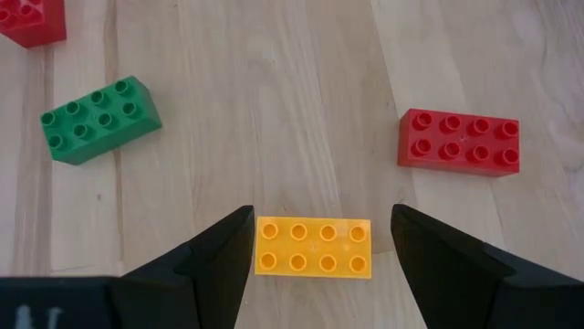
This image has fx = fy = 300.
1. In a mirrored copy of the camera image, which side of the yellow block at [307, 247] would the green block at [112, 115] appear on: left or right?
right
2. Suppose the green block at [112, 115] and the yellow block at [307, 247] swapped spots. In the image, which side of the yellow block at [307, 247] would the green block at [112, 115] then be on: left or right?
right
